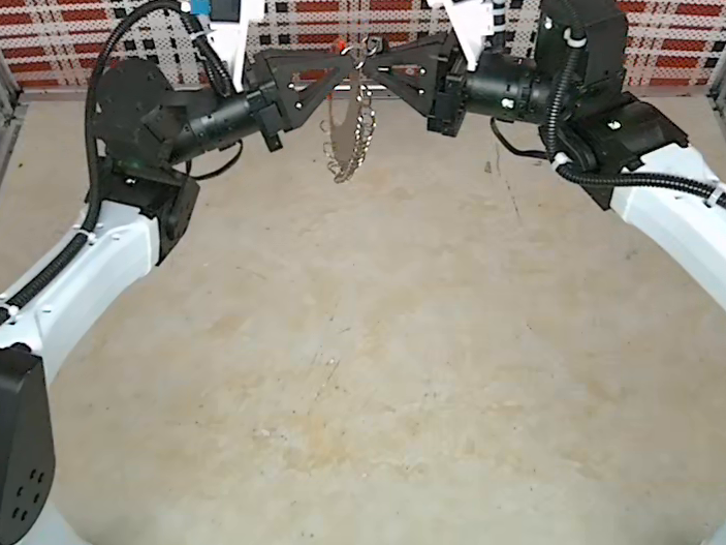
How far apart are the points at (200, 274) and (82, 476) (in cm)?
28.6
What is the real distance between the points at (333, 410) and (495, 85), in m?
0.462
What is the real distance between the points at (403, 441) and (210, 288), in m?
0.319
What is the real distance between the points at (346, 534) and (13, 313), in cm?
49.7
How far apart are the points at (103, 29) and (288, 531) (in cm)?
79.2
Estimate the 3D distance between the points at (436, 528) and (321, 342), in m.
0.255
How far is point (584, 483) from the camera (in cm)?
85.4
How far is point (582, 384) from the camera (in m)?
0.926
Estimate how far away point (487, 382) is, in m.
0.924
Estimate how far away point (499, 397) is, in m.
0.915
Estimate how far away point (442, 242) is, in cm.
105.2
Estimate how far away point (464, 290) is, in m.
1.009
